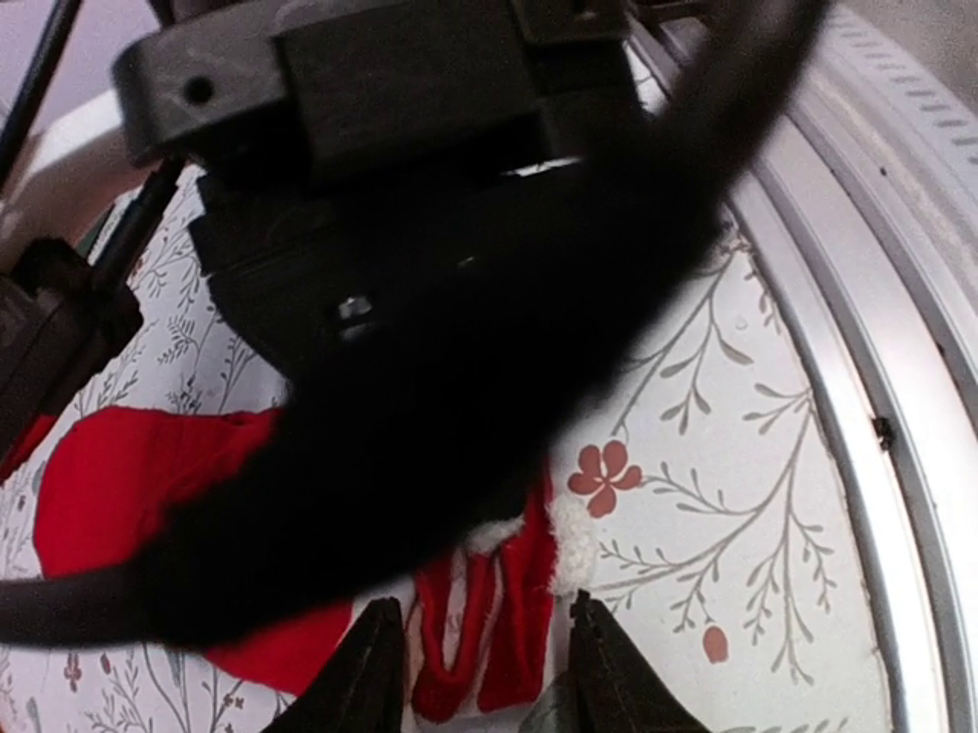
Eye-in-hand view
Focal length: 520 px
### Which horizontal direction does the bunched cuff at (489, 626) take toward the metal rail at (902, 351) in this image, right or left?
right

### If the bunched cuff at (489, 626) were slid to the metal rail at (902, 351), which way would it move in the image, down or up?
up

